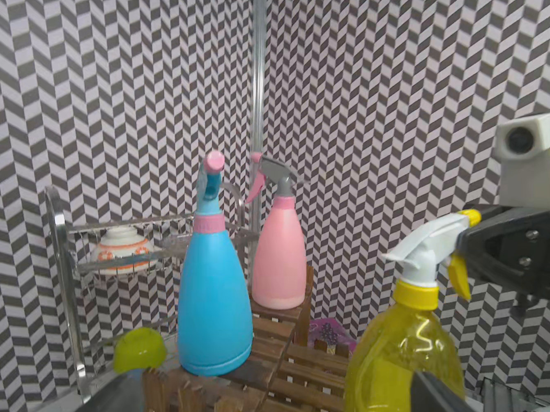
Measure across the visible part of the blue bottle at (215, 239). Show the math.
True span: about 20.7 cm
Edge pixels: (215, 150), (215, 375)
Span in pixels = 375 - 150 = 225 px
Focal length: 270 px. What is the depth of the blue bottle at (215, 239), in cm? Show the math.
Distance from the camera = focal length * true span / span in pixels = 270 * 20.7 / 225 = 24.8 cm
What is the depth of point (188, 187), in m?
0.764
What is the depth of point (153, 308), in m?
0.755
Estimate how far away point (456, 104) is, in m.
0.589
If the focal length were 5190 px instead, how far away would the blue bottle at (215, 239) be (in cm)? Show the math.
Distance from the camera = focal length * true span / span in pixels = 5190 * 20.7 / 225 = 477.5 cm
